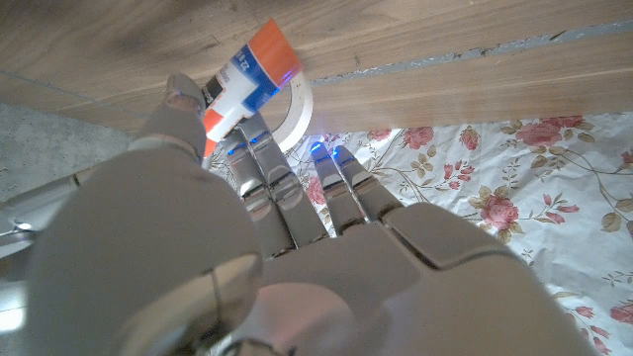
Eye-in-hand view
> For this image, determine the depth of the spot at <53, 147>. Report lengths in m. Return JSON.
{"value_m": 0.546}
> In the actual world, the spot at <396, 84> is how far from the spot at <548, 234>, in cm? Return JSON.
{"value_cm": 36.1}
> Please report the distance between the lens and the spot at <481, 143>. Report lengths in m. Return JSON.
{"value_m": 0.448}
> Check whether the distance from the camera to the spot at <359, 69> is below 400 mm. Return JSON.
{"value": true}
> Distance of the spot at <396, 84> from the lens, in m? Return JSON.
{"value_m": 0.324}
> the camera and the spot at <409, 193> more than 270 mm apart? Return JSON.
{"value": true}
